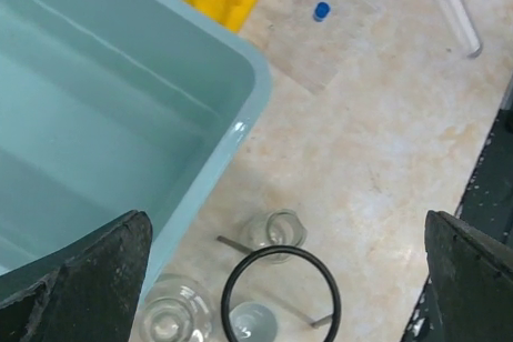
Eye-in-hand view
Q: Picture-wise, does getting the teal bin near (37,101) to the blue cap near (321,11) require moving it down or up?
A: Up.
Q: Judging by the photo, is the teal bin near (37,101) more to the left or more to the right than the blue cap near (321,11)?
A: Left.
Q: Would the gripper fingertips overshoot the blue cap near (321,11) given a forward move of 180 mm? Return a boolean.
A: False
